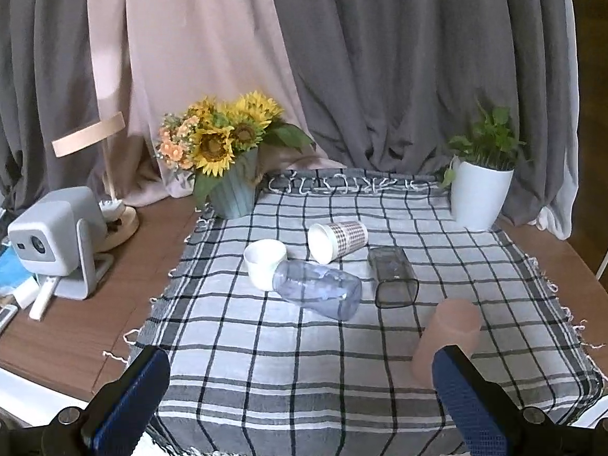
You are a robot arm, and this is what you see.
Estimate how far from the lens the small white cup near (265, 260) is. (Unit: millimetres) 521 millimetres
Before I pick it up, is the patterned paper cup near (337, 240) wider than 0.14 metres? no
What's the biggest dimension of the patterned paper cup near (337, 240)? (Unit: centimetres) 10.8 centimetres
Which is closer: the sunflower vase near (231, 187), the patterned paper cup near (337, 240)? the patterned paper cup
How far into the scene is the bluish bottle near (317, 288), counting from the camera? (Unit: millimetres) 439 millimetres
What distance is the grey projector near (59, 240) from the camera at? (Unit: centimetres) 43.1 centimetres
